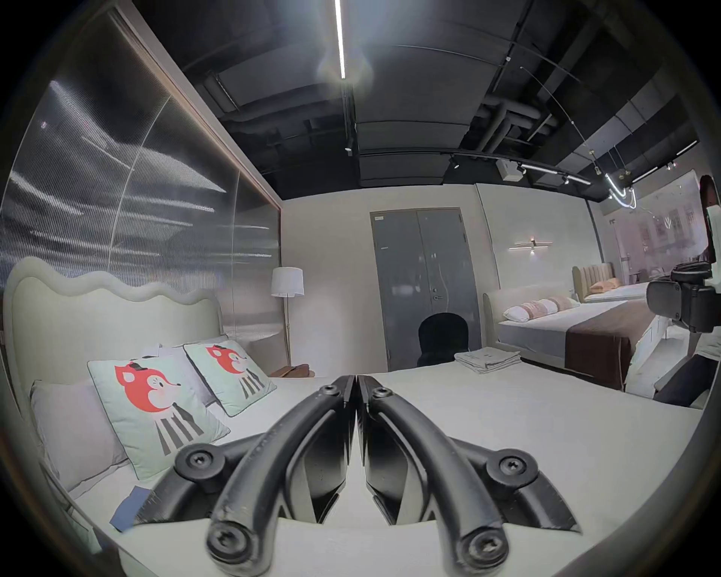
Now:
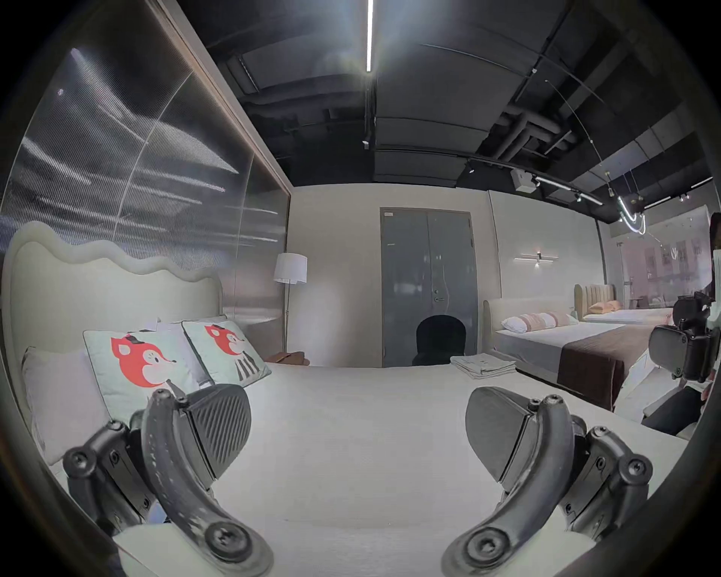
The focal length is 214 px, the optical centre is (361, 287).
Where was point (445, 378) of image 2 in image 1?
[451, 376]
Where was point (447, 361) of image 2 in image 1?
[452, 358]
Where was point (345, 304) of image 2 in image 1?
[345, 312]
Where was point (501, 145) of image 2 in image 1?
[484, 137]
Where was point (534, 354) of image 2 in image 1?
[538, 341]
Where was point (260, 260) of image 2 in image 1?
[256, 276]
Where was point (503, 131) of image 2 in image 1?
[483, 123]
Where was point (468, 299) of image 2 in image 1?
[467, 294]
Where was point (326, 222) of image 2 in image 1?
[317, 232]
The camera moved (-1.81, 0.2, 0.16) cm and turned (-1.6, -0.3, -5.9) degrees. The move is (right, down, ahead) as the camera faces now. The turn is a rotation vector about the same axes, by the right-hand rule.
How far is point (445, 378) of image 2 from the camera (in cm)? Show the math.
Same point in image 1: (451, 376)
Lens distortion: too large to triangulate
Depth by eye ≈ 102.6 cm
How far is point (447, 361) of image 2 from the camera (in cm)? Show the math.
Same point in image 1: (452, 358)
Lens distortion: too large to triangulate
Depth by eye ≈ 175.3 cm
